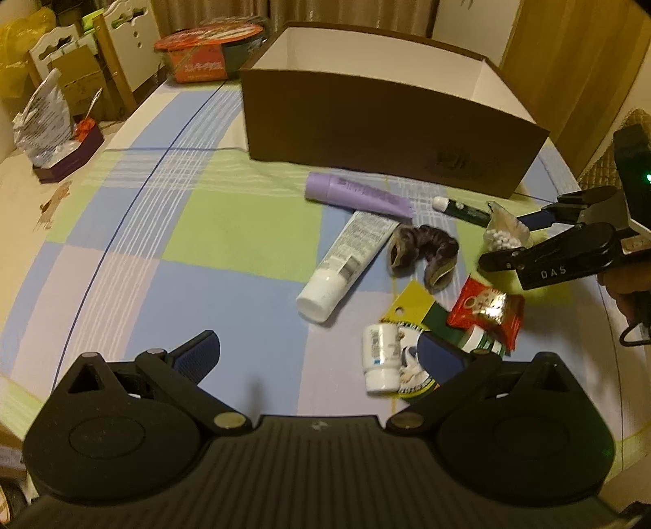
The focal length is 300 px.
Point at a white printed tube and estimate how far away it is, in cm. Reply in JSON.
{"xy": [362, 237], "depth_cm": 26.7}
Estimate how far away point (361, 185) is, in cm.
29.5
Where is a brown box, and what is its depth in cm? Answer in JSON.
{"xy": [367, 100], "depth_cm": 26.3}
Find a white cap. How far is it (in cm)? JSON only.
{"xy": [326, 287], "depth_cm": 22.3}
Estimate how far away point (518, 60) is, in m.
0.54
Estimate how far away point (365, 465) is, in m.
0.05
